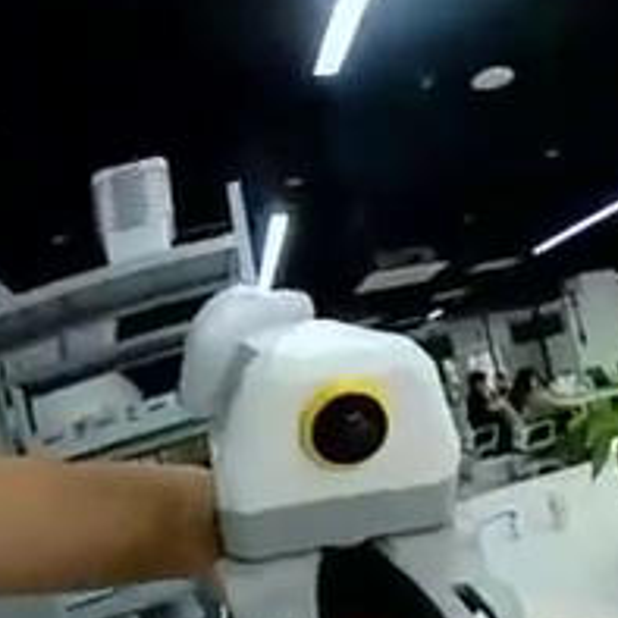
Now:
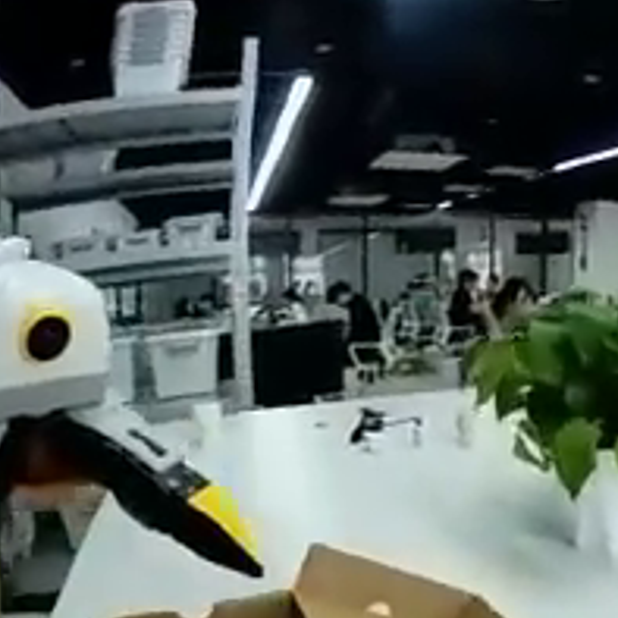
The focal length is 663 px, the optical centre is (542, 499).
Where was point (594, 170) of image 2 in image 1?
[572, 245]
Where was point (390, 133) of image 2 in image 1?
[370, 254]
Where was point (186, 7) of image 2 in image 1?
[159, 165]
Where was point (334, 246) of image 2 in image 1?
hidden
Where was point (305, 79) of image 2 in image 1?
[281, 217]
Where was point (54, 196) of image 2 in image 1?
[62, 377]
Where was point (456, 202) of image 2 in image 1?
[446, 309]
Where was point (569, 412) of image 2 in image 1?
out of view
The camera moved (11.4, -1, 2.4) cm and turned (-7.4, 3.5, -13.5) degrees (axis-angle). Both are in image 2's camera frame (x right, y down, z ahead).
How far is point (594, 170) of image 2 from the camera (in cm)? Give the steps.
Match in image 1: (572, 245)
Lens distortion: too large to triangulate
Depth ≈ 565.2 cm
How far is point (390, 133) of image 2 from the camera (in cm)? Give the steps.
Match in image 1: (370, 254)
Lens distortion: too large to triangulate
Depth ≈ 506.6 cm
